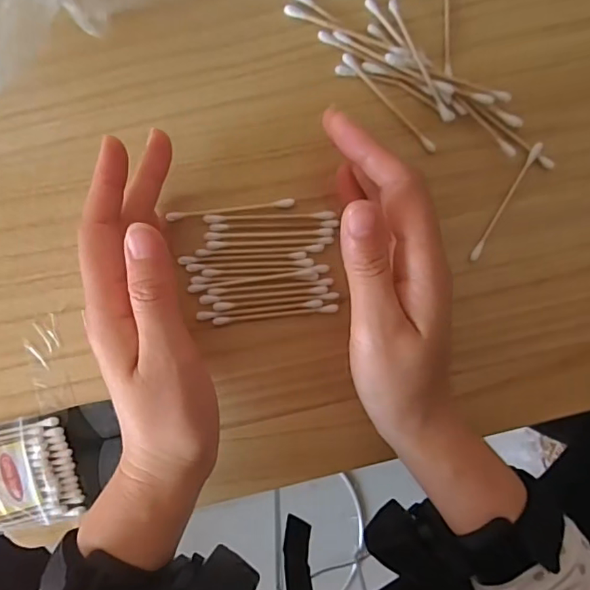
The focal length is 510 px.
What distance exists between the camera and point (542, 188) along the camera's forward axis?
30.1 centimetres

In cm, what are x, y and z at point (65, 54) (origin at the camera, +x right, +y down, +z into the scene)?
(-12.3, -12.7, 27.6)

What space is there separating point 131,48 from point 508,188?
22.2 centimetres

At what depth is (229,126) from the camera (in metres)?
0.29

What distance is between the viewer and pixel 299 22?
0.29 meters

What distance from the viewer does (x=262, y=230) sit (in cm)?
29.0

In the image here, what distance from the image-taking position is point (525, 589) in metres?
0.24

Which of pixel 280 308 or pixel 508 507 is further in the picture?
pixel 280 308

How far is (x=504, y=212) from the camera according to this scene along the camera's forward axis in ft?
0.97

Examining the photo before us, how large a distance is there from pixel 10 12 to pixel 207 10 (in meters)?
0.10

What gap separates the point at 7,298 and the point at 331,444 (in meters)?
0.21

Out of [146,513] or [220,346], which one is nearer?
[146,513]

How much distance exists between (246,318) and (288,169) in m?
0.09

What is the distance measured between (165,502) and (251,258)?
0.14m

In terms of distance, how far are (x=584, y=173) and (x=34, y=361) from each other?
0.33 metres

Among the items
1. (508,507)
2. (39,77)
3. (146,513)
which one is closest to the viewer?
(146,513)

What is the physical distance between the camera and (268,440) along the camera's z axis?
300mm

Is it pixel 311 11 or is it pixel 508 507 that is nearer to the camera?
pixel 508 507

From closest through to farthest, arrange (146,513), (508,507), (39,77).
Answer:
(146,513) < (508,507) < (39,77)

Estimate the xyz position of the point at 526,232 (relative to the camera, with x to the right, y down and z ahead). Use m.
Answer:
(0.131, -0.035, 0.298)

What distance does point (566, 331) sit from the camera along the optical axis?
1.002 feet

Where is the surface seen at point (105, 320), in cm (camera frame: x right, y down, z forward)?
(-8.0, 1.1, 21.1)

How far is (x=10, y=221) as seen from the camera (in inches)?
11.12
